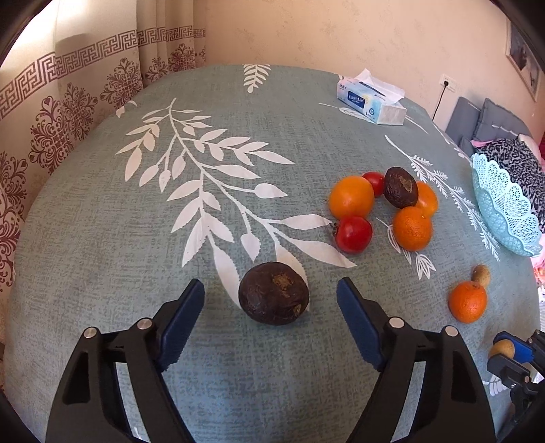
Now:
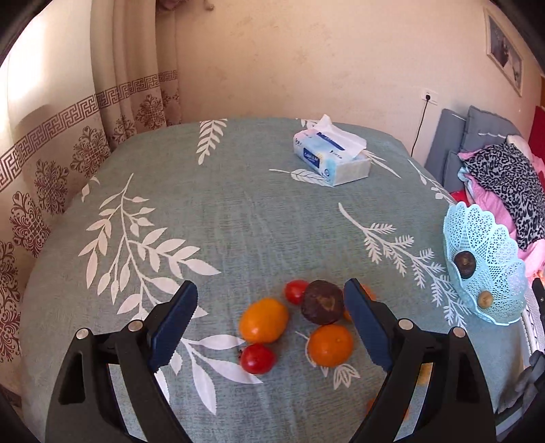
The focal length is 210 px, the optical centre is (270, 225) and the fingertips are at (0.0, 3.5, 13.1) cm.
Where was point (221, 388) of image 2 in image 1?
[314, 274]
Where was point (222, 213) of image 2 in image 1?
[285, 122]
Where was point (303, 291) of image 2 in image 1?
[381, 178]
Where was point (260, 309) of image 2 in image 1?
[350, 183]
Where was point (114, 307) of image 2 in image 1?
[163, 195]
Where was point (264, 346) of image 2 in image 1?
[360, 217]
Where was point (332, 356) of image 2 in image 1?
[419, 235]
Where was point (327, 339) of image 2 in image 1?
[412, 217]
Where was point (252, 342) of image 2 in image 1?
[346, 216]
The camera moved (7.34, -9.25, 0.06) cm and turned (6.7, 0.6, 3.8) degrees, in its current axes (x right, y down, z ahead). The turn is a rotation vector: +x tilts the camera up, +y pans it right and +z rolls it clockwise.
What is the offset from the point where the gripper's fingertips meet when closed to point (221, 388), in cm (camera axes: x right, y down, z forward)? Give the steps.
Match in image 1: (314, 274)
Lens distortion: too large to triangulate
Depth ≈ 13.6 cm
Right of the camera ≈ -4.2 cm
Down from the camera ≈ 14.1 cm
Offset = (right, down, depth) − fingertips = (-4.2, 14.1, 13.6) − (0.0, 3.5, 13.1) = (-4.2, 10.6, 0.5) cm
Would closing now pinch that exact spot? no
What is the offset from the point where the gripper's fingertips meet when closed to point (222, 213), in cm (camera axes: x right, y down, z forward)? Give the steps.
Match in image 1: (285, 122)
Lens distortion: too large to triangulate
Depth ≈ 27.8 cm
Right of the camera = (x − centre x) × depth ÷ focal length = (222 − 270) × 27.8 ÷ 210 = -6.4 cm
Down from the camera = (y − centre y) × depth ÷ focal length = (213 − 225) × 27.8 ÷ 210 = -1.6 cm
Offset = (right, down, depth) − fingertips = (-6.4, -1.6, 27.8) − (0.0, 3.5, 13.1) = (-6.4, -5.1, 14.7) cm
Would closing now pinch that exact spot? no
